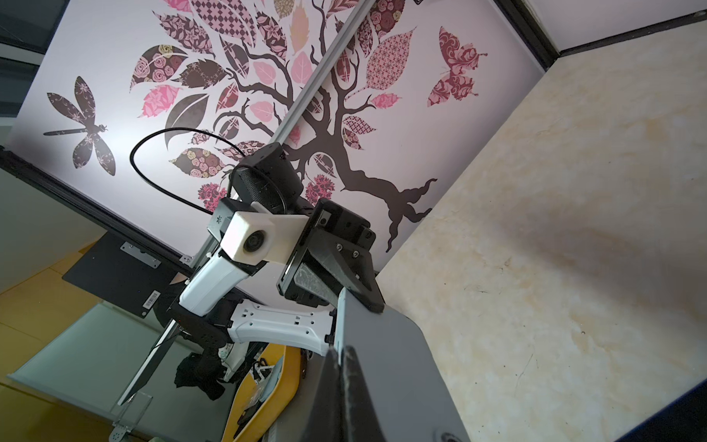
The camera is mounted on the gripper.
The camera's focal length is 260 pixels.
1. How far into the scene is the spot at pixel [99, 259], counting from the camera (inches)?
28.6 in.
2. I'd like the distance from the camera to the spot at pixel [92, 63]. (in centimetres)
55.6 cm.
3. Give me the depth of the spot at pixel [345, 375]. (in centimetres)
7.8 cm.
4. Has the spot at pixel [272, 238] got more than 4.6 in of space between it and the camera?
Yes.
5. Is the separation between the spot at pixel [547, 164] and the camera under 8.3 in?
No.
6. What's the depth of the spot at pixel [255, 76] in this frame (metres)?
0.620 m.
